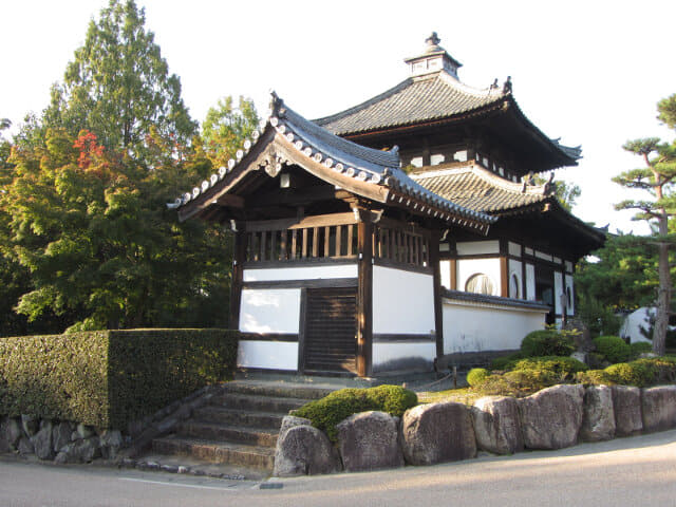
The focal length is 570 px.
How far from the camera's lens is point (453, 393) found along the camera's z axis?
996 centimetres

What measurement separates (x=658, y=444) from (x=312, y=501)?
18.8ft

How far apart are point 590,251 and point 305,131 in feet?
53.3

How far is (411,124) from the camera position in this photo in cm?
1778

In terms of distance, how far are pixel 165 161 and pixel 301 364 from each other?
7141mm

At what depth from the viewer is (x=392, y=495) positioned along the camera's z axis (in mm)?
6047

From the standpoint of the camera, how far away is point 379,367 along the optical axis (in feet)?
34.8

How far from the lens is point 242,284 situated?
475 inches

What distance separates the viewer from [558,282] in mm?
20578

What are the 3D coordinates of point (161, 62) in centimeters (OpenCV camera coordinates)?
(-1071, -1154, 3434)

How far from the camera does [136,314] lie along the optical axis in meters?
14.1

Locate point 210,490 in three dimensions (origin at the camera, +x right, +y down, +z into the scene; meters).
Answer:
(-1.57, 2.93, 7.01)

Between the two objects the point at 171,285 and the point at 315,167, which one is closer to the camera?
the point at 315,167

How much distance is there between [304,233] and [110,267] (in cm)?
427

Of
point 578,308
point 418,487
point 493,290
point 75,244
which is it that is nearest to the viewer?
point 418,487

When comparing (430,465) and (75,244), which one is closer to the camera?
(430,465)

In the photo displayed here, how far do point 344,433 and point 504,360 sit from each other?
241 inches

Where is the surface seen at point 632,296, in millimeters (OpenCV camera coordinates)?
(14021, 2039, 27047)

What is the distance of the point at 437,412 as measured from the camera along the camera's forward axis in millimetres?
7652

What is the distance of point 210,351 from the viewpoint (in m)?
11.0

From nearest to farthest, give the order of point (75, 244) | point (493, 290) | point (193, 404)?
point (193, 404), point (75, 244), point (493, 290)

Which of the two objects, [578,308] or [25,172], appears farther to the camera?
[578,308]

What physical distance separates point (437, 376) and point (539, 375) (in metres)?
3.26
